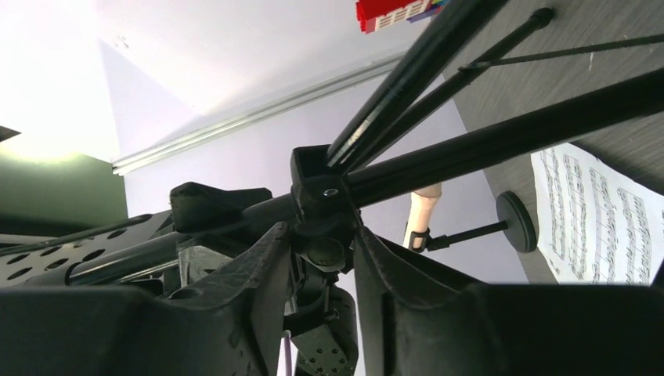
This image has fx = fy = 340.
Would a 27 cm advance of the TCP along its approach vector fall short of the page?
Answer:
Nope.
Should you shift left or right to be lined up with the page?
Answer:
Right.
